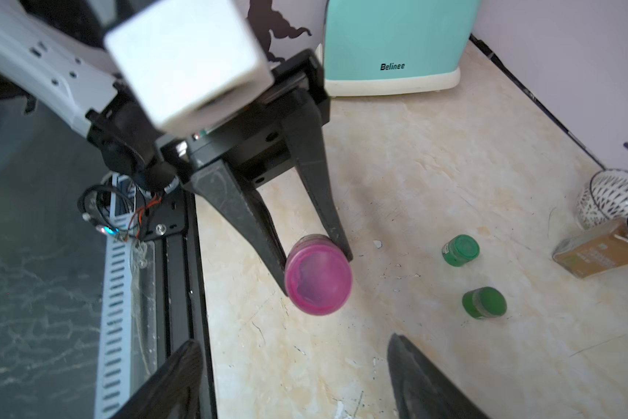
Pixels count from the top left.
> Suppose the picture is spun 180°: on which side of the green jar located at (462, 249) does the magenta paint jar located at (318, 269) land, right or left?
Right
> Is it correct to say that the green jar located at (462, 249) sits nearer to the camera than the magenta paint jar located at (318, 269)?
No
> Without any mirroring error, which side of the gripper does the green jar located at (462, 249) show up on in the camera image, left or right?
Right
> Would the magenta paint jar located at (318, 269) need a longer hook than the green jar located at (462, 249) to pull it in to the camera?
No
